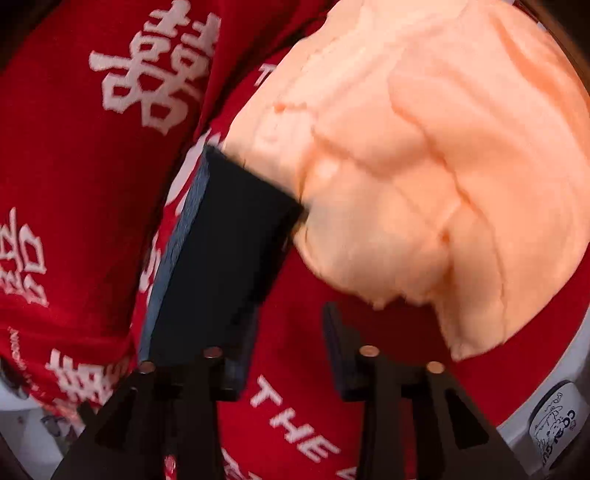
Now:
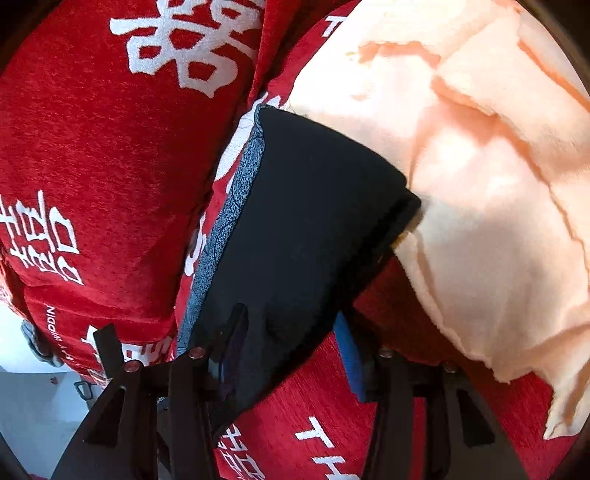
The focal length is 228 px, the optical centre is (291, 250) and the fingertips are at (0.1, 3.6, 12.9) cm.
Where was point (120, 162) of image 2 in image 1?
[89, 186]
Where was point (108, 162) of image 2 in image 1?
[78, 186]
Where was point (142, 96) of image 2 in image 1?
[112, 131]
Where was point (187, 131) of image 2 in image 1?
[145, 163]
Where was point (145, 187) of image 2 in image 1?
[108, 210]
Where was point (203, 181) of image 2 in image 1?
[155, 207]
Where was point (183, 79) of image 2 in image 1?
[145, 118]
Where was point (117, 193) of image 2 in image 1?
[84, 214]
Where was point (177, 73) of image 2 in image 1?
[141, 113]
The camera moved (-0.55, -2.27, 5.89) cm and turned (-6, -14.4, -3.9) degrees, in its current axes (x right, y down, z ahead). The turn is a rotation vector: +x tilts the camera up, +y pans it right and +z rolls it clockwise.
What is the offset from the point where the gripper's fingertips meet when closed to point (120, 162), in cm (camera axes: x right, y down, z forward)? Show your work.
Match in image 1: (89, 186)
Lens distortion: too large to triangulate
Depth ≈ 19.5 cm
Right of the camera ≈ -19.9 cm
Down from the camera ≈ -10.3 cm
From the fingertips = (right, down, depth) - fingertips = (-19.9, -10.3, 19.5) - (0.1, 3.6, 12.9) = (-20.0, -13.9, 6.6) cm
If I closed now, would that point be between the fingertips? no
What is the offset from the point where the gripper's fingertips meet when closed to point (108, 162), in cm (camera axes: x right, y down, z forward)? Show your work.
Match in image 1: (78, 186)
Lens distortion: too large to triangulate
Depth ≈ 18.7 cm
Right of the camera ≈ -21.5 cm
Down from the camera ≈ -10.4 cm
From the fingertips = (right, down, depth) - fingertips = (-21.5, -10.4, 18.7) - (0.1, 3.6, 12.9) = (-21.6, -14.0, 5.8) cm
If I closed now, would that point be between the fingertips? no
